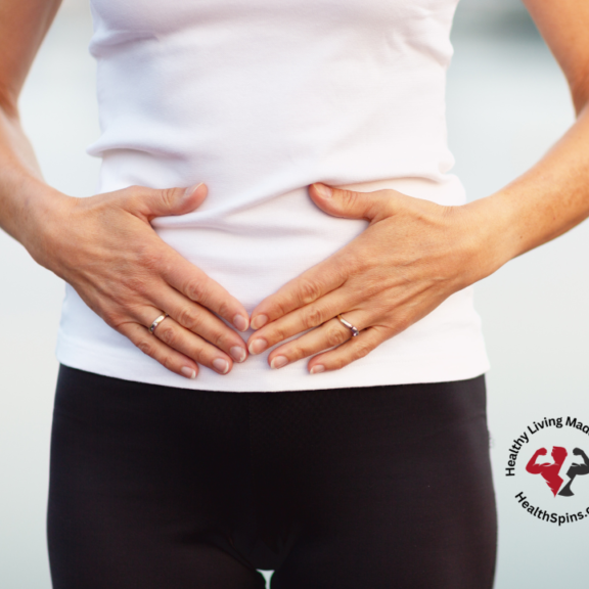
The camera sees the black leggings at a depth of 1008 millimeters.
